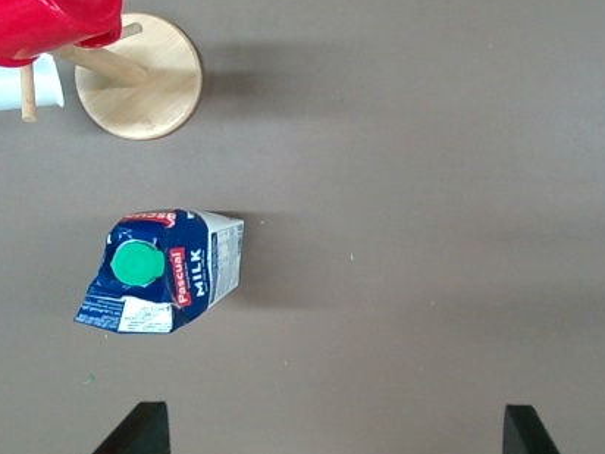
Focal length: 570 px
camera to the blue-and-white milk near <162, 272> distance pls

41.8 cm

camera to the point at <555, 243> distance pls

57.1 cm

Does the point at <28, 41> appear closer to the camera than the point at <517, 81> in this picture?

Yes

Camera-to-point at <463, 298> range?

58.8 cm

Of the two, the point at <109, 296> and the point at <128, 5>, which is closest to the camera?

The point at <109, 296>

Tell me the distance from the viewpoint to the point at <592, 12>.

54.4 cm

How far does the point at <28, 41> sit from the blue-and-white milk near <162, 272>?

16.9 cm

Determine the distance from the point at <555, 243> to the point at <592, 12>.

23.9 cm

